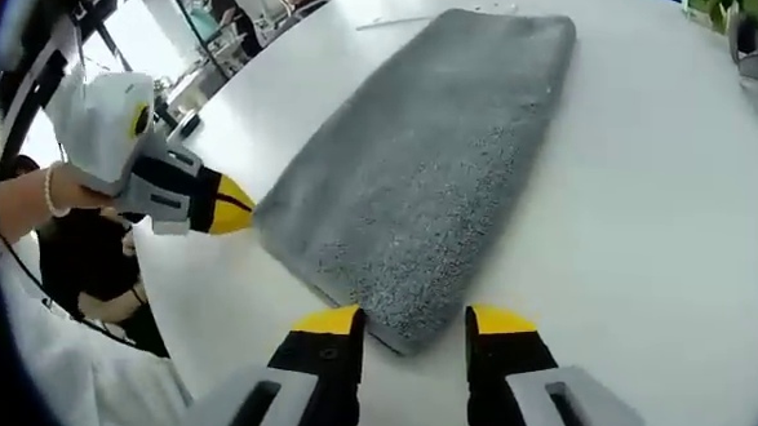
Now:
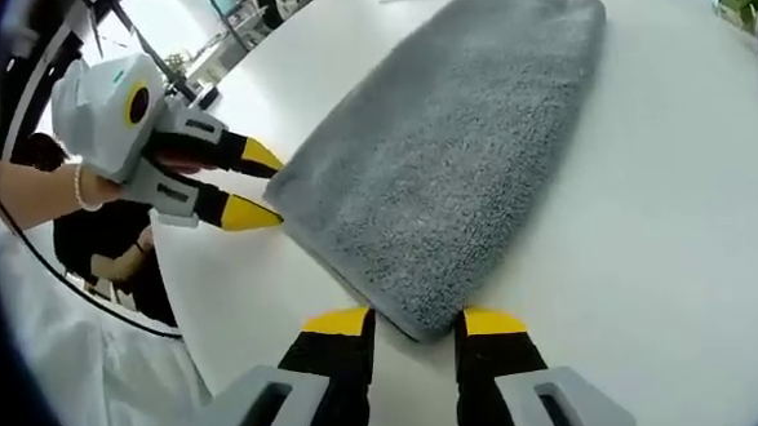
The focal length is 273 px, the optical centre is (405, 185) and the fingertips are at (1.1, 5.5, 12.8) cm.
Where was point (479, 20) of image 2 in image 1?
[452, 44]
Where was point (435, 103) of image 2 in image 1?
[409, 128]
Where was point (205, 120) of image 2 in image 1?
[184, 152]
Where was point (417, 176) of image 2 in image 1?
[391, 198]
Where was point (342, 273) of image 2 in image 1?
[327, 292]
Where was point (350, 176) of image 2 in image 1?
[330, 200]
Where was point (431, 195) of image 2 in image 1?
[405, 216]
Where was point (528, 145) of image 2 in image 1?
[496, 164]
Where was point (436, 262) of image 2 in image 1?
[414, 281]
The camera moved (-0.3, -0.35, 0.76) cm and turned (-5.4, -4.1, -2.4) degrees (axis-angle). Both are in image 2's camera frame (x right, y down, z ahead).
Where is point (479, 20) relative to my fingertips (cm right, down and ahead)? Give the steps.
Same point in image 1: (452, 44)
Lens distortion: too large to triangulate
Depth ≈ 22.7 cm
Right of the camera ≈ 7.3 cm
Down from the camera ≈ -16.4 cm
From the fingertips = (right, down, depth) - fingertips = (7.3, -16.4, 22.7) - (1.1, 5.5, 12.8) = (6.2, -21.9, 9.9) cm
Between the fingers? no
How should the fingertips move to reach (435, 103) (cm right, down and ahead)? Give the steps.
Same point in image 1: (409, 128)
Lens distortion: small
Corrected for the turn = (409, 128) rotated by (5.4, 4.1, 2.4) degrees = (432, 101)
Disparity in x = 432 - 435 = -3 px, too small to triangulate
Depth ≈ 18.2 cm
Right of the camera ≈ 2.1 cm
Down from the camera ≈ -5.7 cm
From the fingertips = (right, down, depth) - fingertips = (2.1, -5.7, 18.2) - (1.1, 5.5, 12.8) = (1.0, -11.2, 5.4) cm
Between the fingers? no
